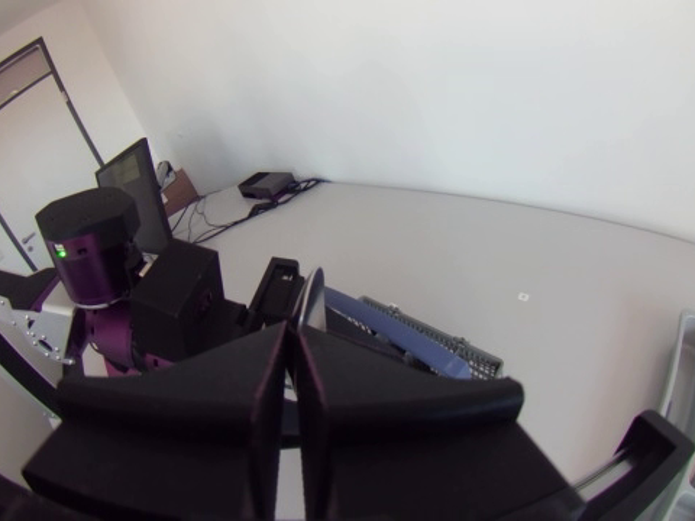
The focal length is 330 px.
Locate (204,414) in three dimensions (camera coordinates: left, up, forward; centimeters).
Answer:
(1.8, -2.1, 3.7)

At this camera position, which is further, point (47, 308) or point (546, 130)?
point (546, 130)

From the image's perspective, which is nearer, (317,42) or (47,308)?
(47,308)

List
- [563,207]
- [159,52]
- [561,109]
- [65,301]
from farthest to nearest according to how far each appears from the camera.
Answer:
[159,52], [563,207], [561,109], [65,301]

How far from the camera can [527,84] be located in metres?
0.507

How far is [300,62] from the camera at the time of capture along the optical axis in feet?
2.728

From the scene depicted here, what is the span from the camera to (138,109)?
77.46 inches

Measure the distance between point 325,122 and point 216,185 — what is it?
1.149m

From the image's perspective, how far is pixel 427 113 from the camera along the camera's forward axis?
710mm

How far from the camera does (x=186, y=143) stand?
1764 millimetres

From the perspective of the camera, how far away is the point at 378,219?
0.829 metres

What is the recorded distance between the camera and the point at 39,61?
4.336 ft

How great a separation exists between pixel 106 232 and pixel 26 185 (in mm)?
2767

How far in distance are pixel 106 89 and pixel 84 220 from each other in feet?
9.088

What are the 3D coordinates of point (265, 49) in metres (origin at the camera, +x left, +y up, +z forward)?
(0.238, 0.673, 0.871)

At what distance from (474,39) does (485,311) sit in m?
0.513

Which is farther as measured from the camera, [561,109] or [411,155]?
[411,155]

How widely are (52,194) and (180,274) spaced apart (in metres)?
2.761

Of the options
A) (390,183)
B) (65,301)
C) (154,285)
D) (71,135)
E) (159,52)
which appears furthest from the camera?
(71,135)

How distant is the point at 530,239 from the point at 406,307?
11.58 inches

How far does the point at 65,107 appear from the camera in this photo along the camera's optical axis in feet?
5.368

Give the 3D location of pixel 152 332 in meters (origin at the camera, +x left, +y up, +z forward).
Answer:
(0.090, -0.035, 0.133)

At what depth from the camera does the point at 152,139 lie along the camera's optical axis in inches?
84.47
